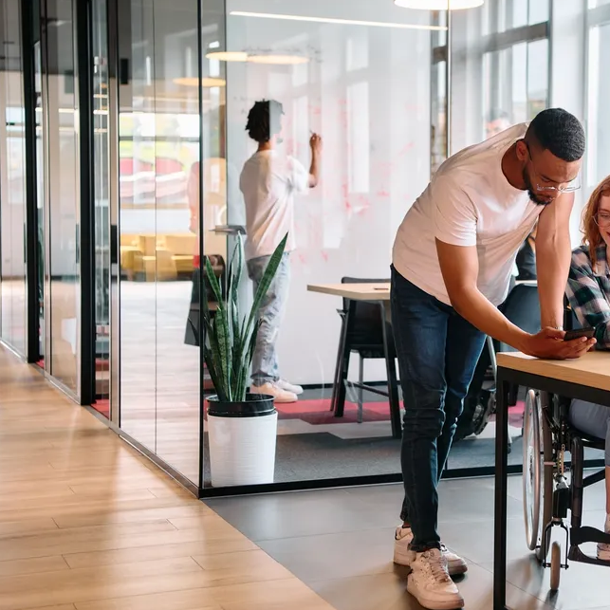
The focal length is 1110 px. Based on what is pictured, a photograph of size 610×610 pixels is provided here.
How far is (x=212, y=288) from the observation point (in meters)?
4.40

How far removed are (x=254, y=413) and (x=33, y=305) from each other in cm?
462

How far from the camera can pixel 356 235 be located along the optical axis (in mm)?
4564

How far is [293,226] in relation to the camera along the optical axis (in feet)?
14.7

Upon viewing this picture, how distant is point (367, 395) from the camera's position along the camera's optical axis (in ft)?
15.1

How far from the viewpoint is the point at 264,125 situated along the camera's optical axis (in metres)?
4.38

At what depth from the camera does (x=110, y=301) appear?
19.5ft

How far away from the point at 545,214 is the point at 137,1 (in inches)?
113

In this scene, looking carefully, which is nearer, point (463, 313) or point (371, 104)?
point (463, 313)

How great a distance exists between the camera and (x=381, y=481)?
4.65 meters

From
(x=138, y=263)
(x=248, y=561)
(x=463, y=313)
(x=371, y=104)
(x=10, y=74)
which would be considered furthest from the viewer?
(x=10, y=74)

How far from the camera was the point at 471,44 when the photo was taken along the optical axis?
4.65m

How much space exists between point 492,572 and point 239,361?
1424 millimetres

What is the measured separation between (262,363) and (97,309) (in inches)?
84.9

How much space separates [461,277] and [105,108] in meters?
3.55

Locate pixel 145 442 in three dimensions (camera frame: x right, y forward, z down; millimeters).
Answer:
(-751, 5247, 648)

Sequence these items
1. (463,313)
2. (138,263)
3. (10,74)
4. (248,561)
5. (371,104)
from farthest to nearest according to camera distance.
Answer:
1. (10,74)
2. (138,263)
3. (371,104)
4. (248,561)
5. (463,313)

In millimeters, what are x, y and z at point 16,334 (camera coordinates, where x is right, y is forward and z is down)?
(-2456, 9483, 250)

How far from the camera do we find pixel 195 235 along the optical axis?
4460 millimetres

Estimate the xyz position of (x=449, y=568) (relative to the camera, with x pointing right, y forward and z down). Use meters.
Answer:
(0.44, 3.37, 0.80)

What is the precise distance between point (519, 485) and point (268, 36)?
6.96ft

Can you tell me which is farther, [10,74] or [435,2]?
[10,74]

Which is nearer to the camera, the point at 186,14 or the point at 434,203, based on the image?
the point at 434,203
